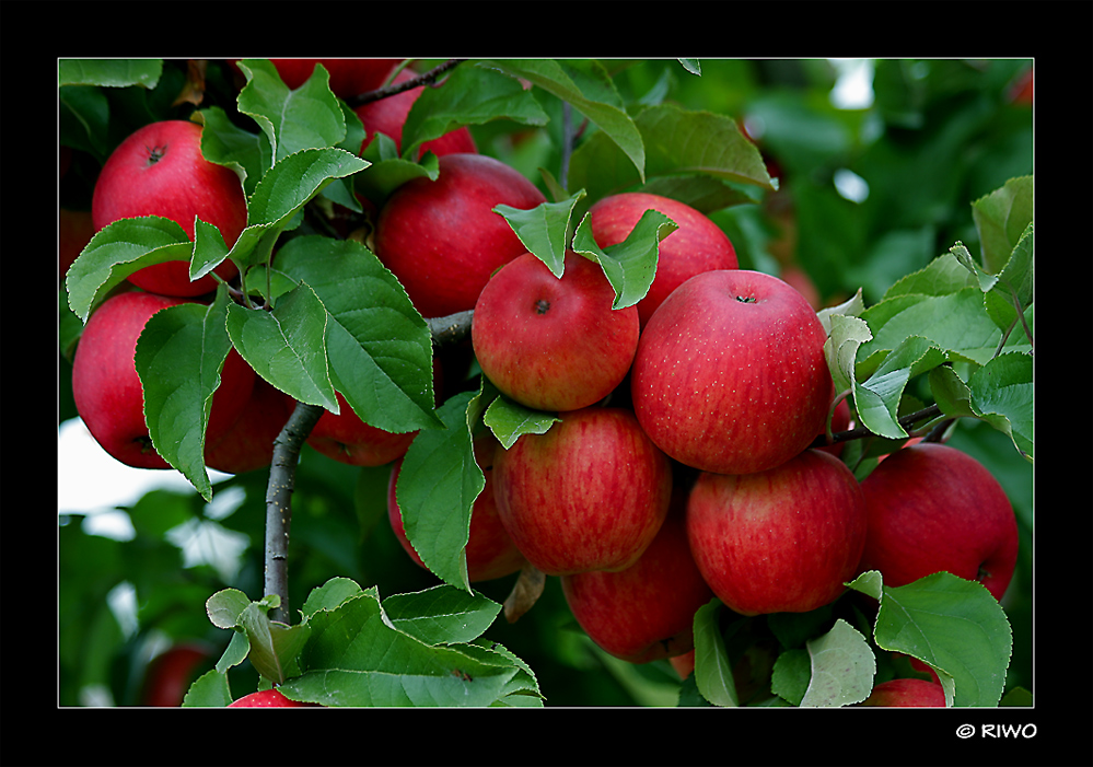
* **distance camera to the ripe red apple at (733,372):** 54.3cm
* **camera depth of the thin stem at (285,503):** 58.0cm
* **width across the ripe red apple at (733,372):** 7.8cm
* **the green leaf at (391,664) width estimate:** 4.1cm
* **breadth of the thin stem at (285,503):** 1.0cm
